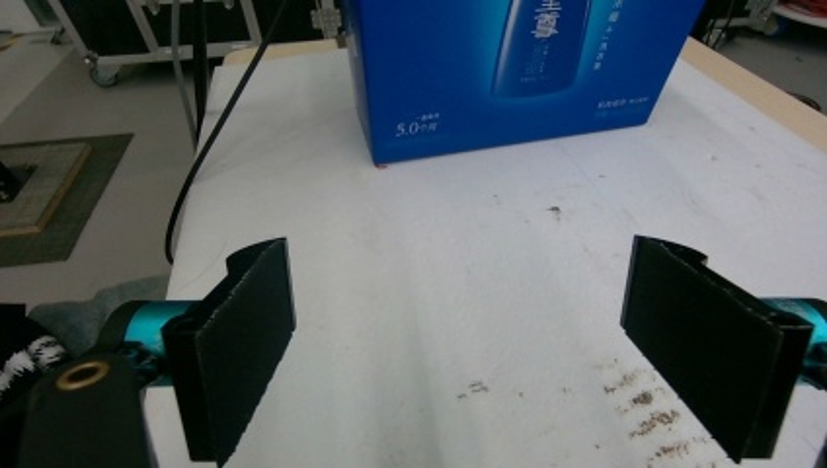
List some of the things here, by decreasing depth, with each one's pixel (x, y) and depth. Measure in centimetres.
1. dark floor mat: [55, 242], 118.4 cm
2. blue cardboard box: [432, 77], 29.7 cm

